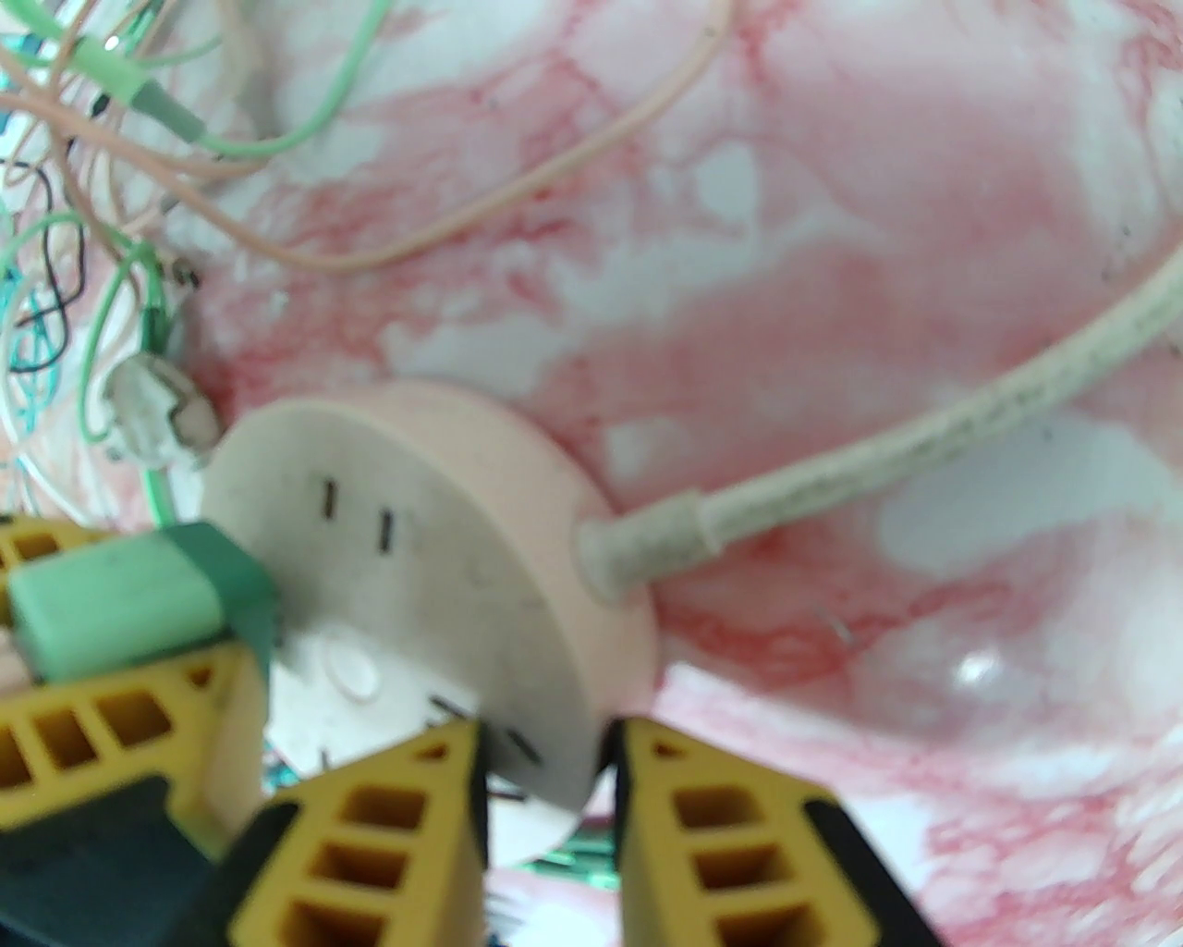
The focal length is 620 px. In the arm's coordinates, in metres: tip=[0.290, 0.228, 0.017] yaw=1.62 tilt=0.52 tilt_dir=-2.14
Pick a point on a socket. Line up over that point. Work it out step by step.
Socket: at (408, 518)
Going straight down, the gripper lands at: (568, 757)
Gap right in the image: about -0.023 m
Gap up in the image: about 0.039 m
Image right, in the arm's axes = (cos(yaw), sin(yaw)) = (cos(1.62), sin(1.62)) = (-0.049, 0.999)
Image up, in the arm's axes = (-sin(yaw), cos(yaw)) = (-0.999, -0.049)
Move = gap right * image right + gap up * image up = -0.023 * (-0.049, 0.999) + 0.039 * (-0.999, -0.049) = (-0.038, -0.025) m
Target = tip + move = (0.290, 0.228) + (-0.038, -0.025) = (0.252, 0.203) m
Distance to move = sqrt((-0.038)^2 + (-0.025)^2) = 0.045 m
Lined up already (within 0.02 m)? 0.045 >= 0.02, so no
